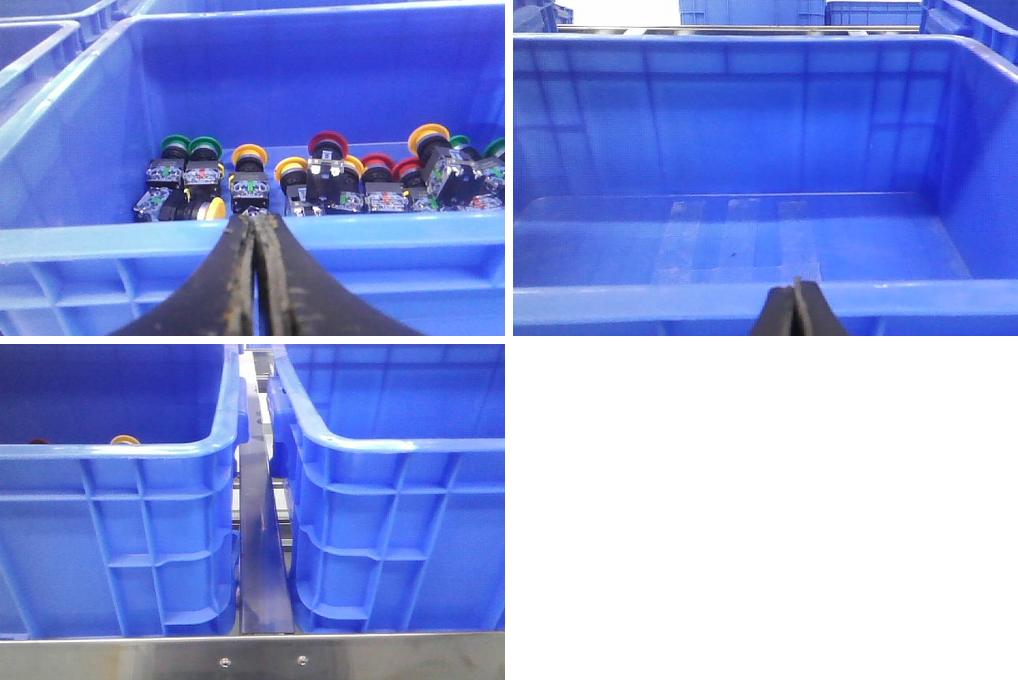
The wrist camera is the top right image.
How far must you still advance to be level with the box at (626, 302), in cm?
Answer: 2.9 cm.
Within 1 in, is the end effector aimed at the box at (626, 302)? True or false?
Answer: false
